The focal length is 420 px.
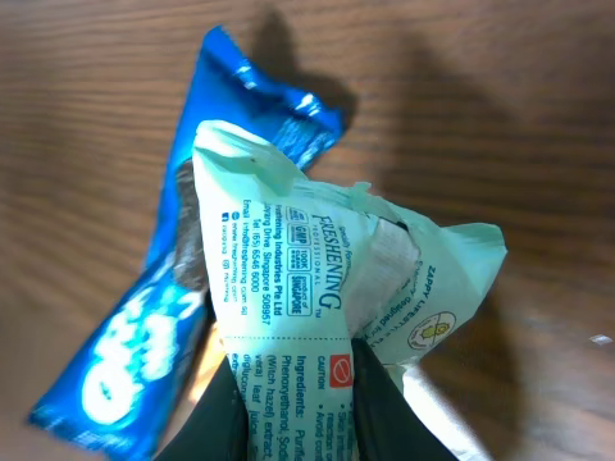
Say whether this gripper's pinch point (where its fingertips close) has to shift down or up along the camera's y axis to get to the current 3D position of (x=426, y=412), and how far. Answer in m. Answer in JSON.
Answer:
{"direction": "down", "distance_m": 0.027}

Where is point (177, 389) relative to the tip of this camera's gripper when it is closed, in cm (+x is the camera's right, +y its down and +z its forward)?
(-5.0, 3.3, 7.8)

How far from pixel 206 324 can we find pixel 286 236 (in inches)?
4.00

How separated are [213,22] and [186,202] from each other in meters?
0.090

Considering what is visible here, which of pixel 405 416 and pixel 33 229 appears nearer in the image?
pixel 405 416

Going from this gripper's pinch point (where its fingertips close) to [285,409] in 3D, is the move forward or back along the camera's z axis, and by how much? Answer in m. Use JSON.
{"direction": "back", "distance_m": 0.028}

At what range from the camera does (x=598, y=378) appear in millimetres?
121

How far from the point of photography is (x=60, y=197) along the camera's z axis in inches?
9.06

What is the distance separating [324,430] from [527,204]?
3.82 inches

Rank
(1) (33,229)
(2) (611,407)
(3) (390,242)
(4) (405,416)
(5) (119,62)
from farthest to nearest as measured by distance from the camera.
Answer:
1. (1) (33,229)
2. (5) (119,62)
3. (2) (611,407)
4. (3) (390,242)
5. (4) (405,416)

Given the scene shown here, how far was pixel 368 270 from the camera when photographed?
0.263ft

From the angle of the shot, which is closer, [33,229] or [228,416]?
[228,416]

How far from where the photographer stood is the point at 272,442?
2.62 inches

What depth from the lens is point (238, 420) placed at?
62 mm

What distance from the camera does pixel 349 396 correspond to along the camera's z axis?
0.069 m

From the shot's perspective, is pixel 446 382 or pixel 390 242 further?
pixel 446 382

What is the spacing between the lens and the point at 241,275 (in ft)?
0.234

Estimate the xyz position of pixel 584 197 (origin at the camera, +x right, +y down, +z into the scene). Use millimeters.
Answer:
(79, -9, 122)

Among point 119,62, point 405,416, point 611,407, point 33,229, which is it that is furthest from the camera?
point 33,229

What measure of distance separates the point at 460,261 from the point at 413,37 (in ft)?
0.291

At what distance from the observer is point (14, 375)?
0.254 meters

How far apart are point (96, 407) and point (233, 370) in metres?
0.134

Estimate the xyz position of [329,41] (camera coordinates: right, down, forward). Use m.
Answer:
(0.008, -0.071, 0.157)

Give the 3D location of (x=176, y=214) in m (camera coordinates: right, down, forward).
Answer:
(-0.048, -0.006, 0.150)

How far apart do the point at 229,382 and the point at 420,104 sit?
11.2 centimetres

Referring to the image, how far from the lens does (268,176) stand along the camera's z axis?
8.5 cm

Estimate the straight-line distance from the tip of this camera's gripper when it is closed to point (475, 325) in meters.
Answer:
0.071
